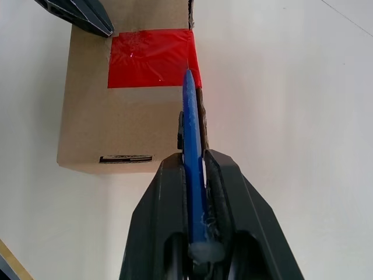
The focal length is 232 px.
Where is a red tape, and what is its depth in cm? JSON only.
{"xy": [152, 58], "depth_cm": 15.6}
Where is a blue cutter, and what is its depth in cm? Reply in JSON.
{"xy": [192, 134], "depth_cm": 8.9}
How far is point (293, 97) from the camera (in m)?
0.218
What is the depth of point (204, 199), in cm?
6.9
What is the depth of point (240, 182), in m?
0.069
